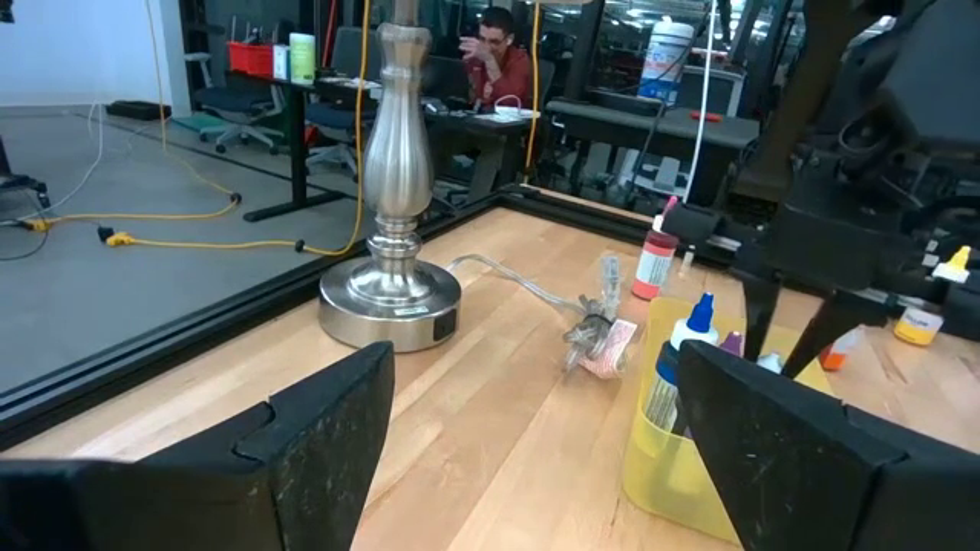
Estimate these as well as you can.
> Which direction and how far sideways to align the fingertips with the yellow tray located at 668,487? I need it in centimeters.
right 8.6
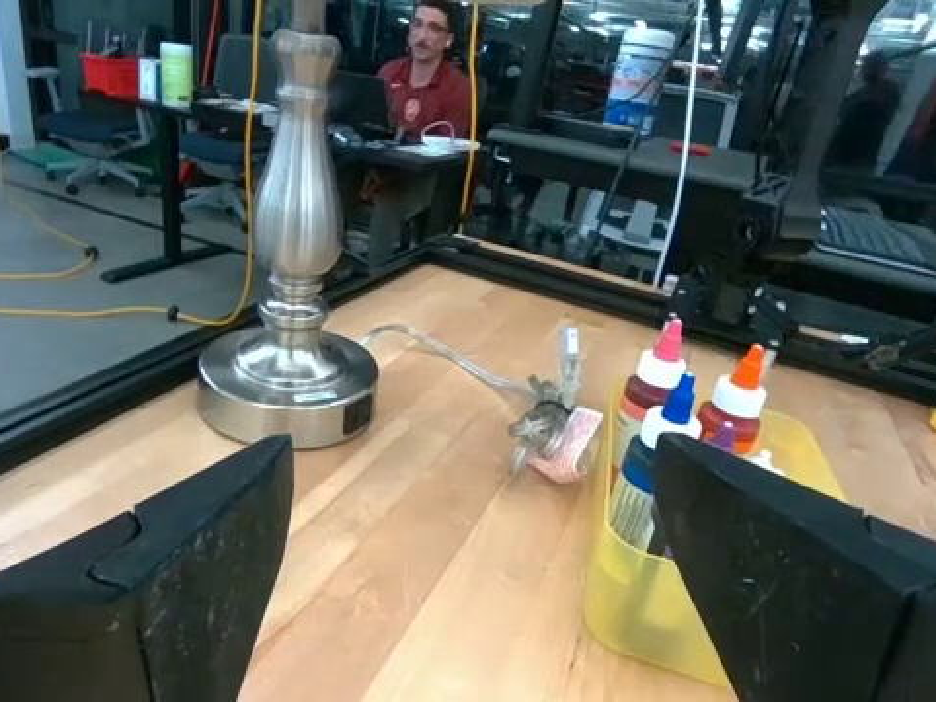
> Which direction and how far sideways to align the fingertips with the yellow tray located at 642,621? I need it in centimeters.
right 8.6
